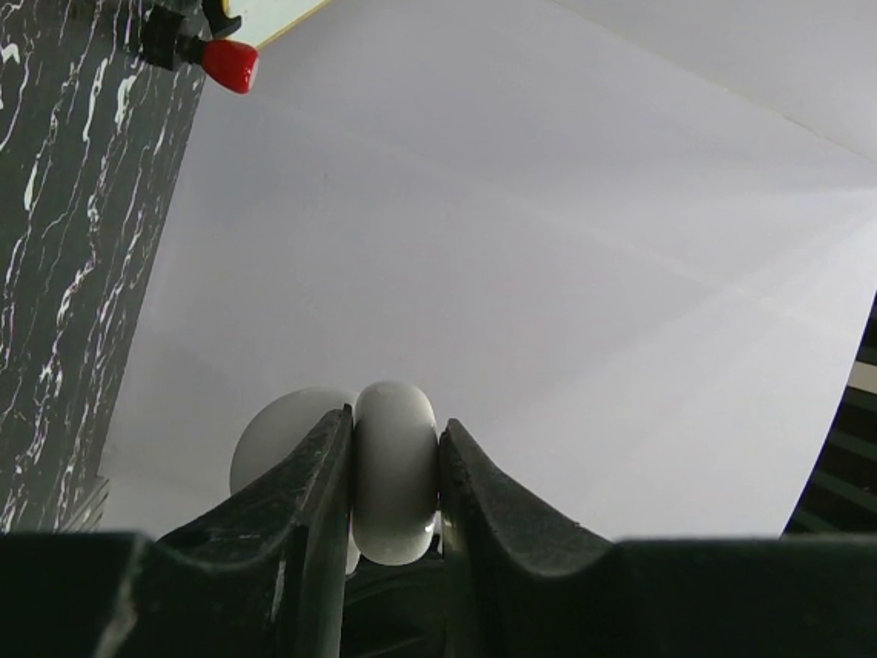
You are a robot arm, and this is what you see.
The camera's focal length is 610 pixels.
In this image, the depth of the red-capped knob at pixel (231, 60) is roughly 43.8 centimeters.
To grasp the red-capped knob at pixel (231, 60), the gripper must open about 4.1 centimeters.
